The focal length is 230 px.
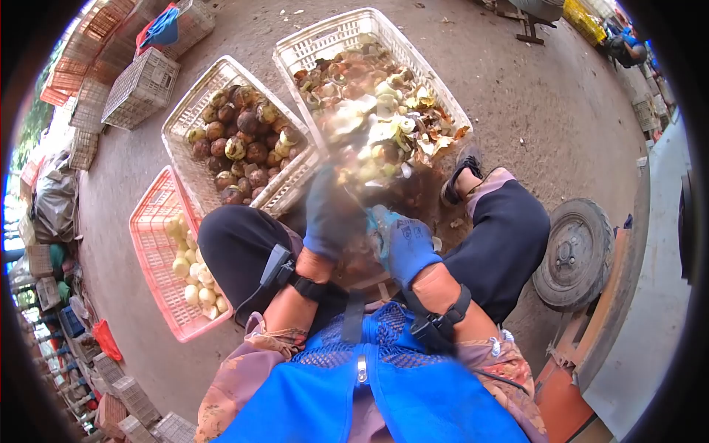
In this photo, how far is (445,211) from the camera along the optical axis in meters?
0.705

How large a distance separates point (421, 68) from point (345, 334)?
0.604 meters

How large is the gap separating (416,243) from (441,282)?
6.7 cm

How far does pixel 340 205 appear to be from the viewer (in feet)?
1.110

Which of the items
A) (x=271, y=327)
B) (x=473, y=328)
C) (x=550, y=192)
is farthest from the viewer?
(x=550, y=192)

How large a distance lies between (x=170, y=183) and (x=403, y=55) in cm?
83.5

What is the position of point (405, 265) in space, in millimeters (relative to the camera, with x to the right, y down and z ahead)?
(75, 54, 304)

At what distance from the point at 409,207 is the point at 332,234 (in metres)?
0.443

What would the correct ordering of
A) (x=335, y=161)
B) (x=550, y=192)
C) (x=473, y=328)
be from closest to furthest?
(x=473, y=328) → (x=335, y=161) → (x=550, y=192)

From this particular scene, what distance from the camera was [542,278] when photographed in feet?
1.865

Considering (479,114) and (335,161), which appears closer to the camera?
(335,161)

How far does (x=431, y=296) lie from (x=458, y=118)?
1.337 ft

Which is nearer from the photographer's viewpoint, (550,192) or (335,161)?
(335,161)

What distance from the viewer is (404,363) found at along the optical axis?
214 millimetres

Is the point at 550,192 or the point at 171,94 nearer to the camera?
the point at 550,192

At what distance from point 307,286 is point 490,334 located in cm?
29.3

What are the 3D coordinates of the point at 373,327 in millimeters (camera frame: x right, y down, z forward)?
(35, 156, 324)

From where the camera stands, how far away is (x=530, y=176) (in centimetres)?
64.9

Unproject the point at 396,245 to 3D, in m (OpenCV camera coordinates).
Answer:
(0.062, 0.027, 0.308)

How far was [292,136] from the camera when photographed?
0.604 meters

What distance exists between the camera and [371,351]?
21.3cm

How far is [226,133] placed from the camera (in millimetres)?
642

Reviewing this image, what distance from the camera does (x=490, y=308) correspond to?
0.310 m
